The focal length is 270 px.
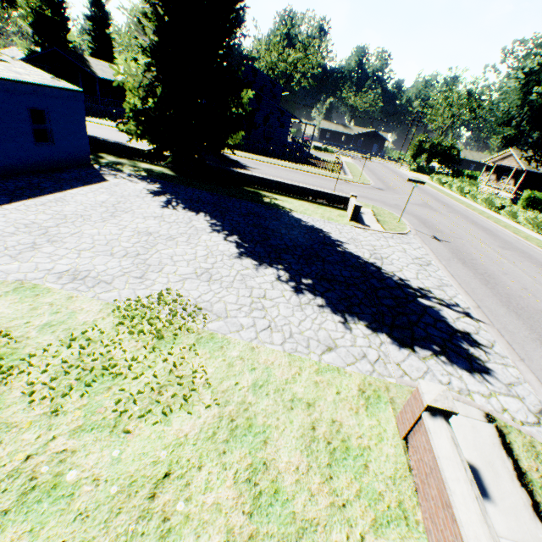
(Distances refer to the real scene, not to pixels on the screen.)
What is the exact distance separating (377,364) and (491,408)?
85.1 inches

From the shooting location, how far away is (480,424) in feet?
15.7

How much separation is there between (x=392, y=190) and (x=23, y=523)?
3144 centimetres

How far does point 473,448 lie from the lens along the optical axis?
4.36 metres

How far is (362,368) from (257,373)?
7.22 feet

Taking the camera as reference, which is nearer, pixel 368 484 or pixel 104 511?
pixel 104 511

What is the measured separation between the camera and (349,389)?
5.02 m

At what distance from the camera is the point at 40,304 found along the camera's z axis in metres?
5.41

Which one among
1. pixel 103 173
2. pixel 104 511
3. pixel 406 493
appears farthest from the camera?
pixel 103 173

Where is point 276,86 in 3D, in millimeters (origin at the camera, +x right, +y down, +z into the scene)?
(837, -27995, 41188)

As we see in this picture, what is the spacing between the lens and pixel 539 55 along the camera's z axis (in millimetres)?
21875

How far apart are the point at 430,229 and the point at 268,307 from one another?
47.3 ft

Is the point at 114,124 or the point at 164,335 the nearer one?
the point at 164,335

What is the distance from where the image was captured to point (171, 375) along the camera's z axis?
459 cm

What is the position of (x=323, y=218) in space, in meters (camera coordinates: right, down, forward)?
(2.83, -2.83, 14.49)

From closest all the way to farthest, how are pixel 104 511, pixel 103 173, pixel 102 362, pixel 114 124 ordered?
1. pixel 104 511
2. pixel 102 362
3. pixel 103 173
4. pixel 114 124

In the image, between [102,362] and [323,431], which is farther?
[102,362]

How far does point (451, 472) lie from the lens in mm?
3252

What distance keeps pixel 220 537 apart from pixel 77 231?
853cm

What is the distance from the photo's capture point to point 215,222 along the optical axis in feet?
36.1

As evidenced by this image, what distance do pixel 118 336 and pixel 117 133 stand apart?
28428 millimetres

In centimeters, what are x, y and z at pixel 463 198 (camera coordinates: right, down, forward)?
(2315, -870, 3256)

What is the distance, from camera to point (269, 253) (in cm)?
943
